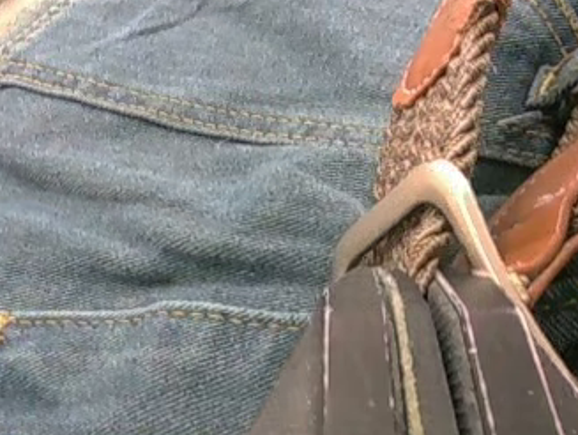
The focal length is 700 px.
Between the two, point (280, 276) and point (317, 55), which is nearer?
point (280, 276)

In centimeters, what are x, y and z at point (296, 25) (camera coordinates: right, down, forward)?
(0.3, -6.2, 23.6)

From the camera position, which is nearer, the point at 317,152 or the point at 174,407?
the point at 174,407

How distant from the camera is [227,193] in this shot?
185 millimetres

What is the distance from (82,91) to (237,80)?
54 millimetres

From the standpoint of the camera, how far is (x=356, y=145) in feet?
0.612

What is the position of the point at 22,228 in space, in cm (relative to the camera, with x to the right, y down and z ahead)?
(-7.2, 0.3, 19.9)

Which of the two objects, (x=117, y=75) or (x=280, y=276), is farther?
(x=117, y=75)

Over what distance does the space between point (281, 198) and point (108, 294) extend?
0.048 metres

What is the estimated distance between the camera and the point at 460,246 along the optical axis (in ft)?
0.304

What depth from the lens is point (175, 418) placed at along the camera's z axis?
0.138 metres

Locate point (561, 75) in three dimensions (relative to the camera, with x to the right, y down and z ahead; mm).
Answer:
(59, -31, 150)

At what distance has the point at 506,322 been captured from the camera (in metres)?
0.071

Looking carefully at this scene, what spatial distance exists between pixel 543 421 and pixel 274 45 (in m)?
0.190

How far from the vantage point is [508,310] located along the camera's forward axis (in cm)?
7.3

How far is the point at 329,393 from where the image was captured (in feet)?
0.210

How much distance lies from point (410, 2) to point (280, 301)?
0.393 feet

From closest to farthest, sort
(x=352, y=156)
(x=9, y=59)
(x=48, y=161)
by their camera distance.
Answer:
(x=352, y=156) < (x=48, y=161) < (x=9, y=59)

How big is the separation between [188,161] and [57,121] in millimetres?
56

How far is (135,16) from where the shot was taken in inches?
10.56

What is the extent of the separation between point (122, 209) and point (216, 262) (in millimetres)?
41

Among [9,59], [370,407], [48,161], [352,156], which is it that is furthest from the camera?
[9,59]

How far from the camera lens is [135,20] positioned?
0.266 metres
